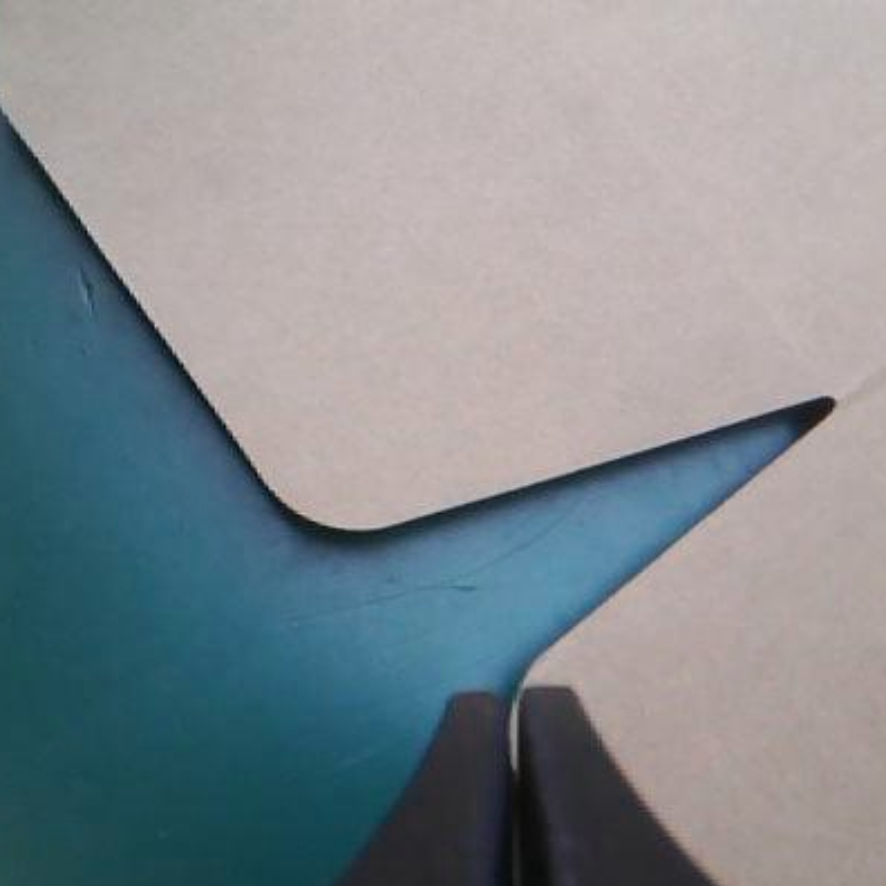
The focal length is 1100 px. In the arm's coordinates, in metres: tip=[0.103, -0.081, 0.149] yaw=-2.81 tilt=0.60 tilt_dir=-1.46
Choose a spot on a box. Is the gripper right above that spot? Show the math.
Box: at (692, 249)
Spot straight below the gripper: (449, 755)
Offset right in the picture ≈ 0.050 m
Offset up in the picture ≈ 0.098 m
Picture right, in the arm's axes = (cos(yaw), sin(yaw)) = (cos(-2.81), sin(-2.81)) = (-0.946, -0.326)
Picture up, in the arm's axes = (-sin(yaw), cos(yaw)) = (0.326, -0.946)
Move = offset right × picture right + offset up × picture up = 0.050 × (-0.946, -0.326) + 0.098 × (0.326, -0.946) = (-0.015, -0.109) m
New position = tip + move = (0.103, -0.081) + (-0.015, -0.109) = (0.088, -0.190) m
Length of the move = √((-0.015)² + (-0.109)²) = 0.110 m
Lined up (within 0.02 m)? 0.110 ≥ 0.02, so no
